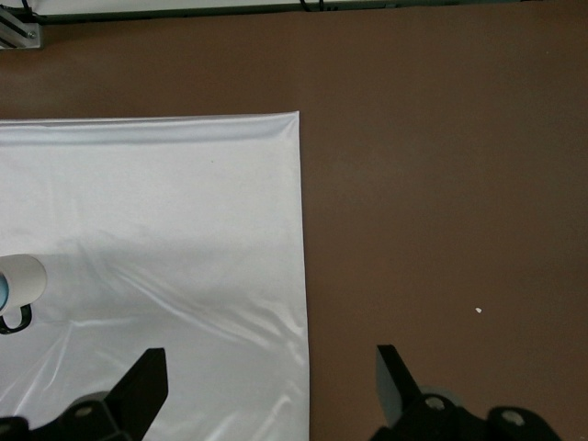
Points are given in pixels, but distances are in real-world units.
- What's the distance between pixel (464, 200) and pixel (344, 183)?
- Approximately 17.7 centimetres
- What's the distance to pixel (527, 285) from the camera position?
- Approximately 52.2 centimetres
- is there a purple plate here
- No
